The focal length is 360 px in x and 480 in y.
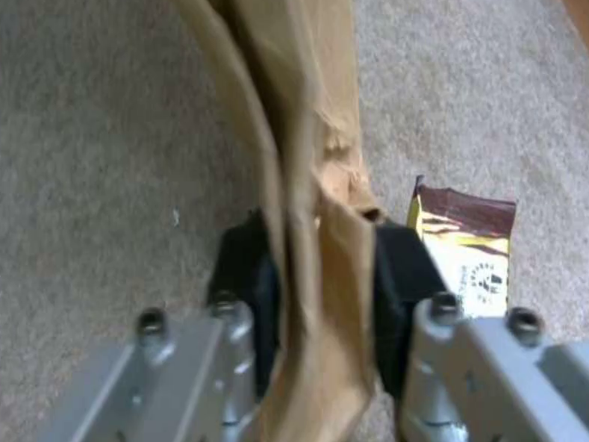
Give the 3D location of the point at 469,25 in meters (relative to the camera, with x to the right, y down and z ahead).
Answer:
(0.154, -0.130, 0.327)

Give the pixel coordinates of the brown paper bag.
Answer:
(310, 213)

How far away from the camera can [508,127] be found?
0.28m

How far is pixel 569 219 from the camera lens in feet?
0.88

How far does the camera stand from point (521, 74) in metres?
0.34

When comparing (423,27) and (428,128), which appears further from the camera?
(423,27)

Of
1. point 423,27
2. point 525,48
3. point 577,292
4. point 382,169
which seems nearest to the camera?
point 382,169

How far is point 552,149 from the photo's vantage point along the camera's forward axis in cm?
30.3

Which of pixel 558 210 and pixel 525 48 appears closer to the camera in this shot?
pixel 558 210

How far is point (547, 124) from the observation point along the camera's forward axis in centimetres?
31.8

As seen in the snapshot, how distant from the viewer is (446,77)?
0.27 meters

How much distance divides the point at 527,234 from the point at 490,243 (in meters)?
0.11

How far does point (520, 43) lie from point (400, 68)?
205 millimetres

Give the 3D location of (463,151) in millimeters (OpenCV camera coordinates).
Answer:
(110, -34, 239)

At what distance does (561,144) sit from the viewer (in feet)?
1.03

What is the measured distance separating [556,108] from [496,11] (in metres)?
0.09

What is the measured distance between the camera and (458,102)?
26.1cm

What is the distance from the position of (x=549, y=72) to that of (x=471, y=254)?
12.36 inches
